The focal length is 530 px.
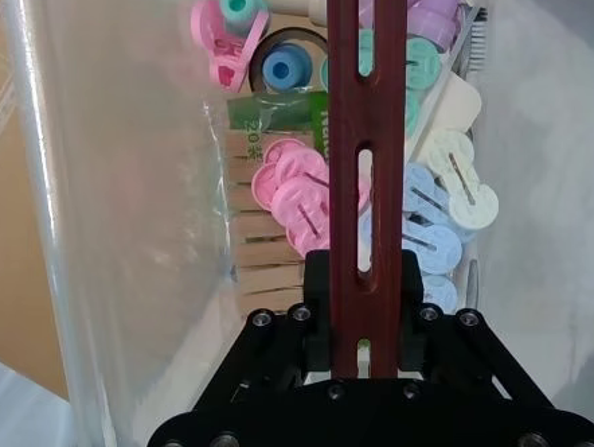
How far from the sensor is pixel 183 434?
0.373 ft

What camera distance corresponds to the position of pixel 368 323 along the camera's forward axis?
0.495 feet

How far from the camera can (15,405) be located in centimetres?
74.9

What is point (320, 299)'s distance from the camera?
157 millimetres

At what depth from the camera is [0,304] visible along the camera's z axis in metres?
0.509

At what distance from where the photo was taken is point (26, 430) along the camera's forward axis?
0.800 meters
